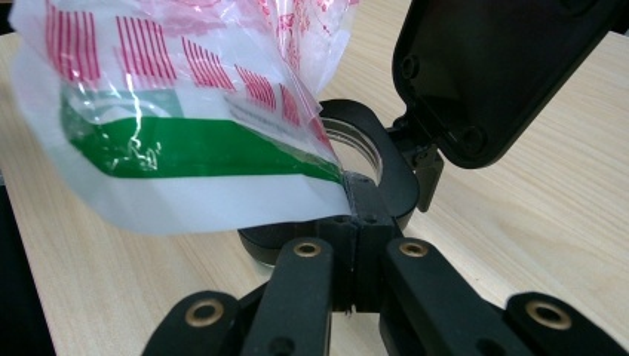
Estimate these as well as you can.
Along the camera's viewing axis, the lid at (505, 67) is four inches out.
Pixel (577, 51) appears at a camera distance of three inches.
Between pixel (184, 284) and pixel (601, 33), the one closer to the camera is pixel (601, 33).
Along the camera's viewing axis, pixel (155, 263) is eight inches out.
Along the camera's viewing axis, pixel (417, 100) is six inches out.
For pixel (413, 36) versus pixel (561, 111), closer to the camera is pixel (413, 36).
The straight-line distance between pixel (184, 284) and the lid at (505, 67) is seven inches.
